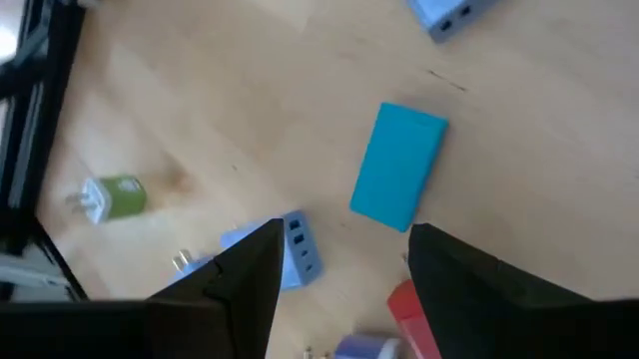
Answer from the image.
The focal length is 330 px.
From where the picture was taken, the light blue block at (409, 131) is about 16.0 centimeters away.
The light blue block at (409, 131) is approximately 3.3 centimeters in width.
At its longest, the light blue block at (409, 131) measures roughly 5.9 centimeters.
